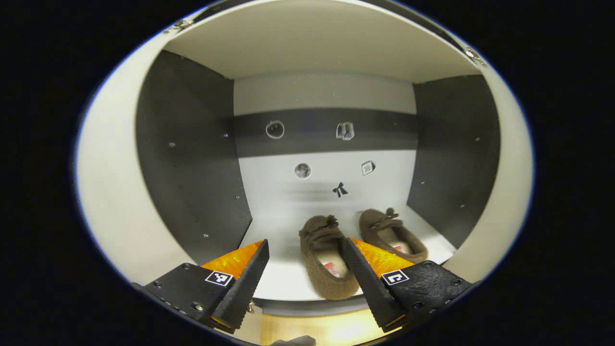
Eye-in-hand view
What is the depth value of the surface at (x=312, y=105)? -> 32.3 centimetres
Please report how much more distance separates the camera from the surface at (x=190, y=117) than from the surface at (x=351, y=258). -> 6.4 centimetres
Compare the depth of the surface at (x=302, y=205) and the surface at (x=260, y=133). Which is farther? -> the surface at (x=302, y=205)
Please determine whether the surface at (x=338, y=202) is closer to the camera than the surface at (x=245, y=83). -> no
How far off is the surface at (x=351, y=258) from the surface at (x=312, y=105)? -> 34.1 centimetres
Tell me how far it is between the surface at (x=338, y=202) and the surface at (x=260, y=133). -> 28.7 centimetres
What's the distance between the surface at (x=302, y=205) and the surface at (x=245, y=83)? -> 39.1 centimetres
